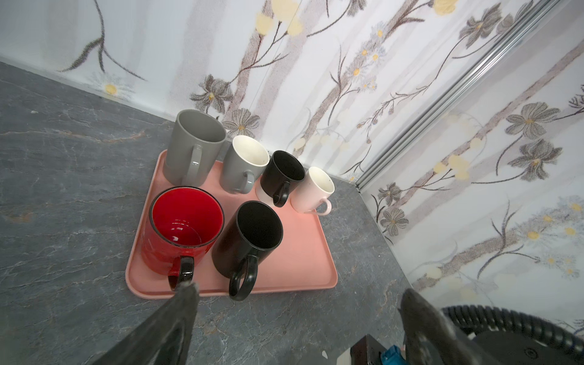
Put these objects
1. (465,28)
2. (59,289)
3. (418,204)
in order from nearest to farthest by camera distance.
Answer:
(59,289) → (465,28) → (418,204)

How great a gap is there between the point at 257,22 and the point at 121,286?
50.2 centimetres

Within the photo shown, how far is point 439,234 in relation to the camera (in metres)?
0.685

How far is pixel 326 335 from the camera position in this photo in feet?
1.203

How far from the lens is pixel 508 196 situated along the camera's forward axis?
574 millimetres

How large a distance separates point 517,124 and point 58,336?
0.997 meters

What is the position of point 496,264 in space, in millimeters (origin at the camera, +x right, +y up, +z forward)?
(551, -220, 565)

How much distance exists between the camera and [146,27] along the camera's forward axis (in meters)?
0.395

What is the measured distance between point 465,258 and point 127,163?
88.4 cm

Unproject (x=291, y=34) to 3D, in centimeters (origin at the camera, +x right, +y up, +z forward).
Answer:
(-1.8, 32.3, 48.1)

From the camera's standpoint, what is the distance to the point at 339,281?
46.9 centimetres

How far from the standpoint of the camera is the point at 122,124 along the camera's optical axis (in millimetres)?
394

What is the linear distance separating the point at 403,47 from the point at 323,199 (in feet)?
1.562

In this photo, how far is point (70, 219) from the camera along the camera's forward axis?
0.261 metres

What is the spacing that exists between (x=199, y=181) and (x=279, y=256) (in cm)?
20.9

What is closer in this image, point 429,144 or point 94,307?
point 94,307

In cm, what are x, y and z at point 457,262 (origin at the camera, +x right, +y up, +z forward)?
(49.4, -23.9, 63.2)

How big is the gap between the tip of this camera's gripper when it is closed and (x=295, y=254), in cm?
36.0

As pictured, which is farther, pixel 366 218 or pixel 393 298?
pixel 366 218

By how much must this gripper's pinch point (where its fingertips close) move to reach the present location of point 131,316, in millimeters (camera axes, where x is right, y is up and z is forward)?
(-196, -98, 145)

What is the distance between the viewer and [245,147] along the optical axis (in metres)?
0.431

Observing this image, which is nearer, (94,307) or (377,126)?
(94,307)

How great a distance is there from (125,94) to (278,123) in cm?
37.1

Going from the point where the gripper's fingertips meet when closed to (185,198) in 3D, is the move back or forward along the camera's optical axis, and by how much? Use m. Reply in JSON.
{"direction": "forward", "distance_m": 0.199}

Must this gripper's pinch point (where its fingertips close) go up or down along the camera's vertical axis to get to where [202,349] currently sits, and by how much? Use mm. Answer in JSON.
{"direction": "down", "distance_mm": 149}

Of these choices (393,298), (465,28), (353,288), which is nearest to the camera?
(353,288)

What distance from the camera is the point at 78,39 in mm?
378
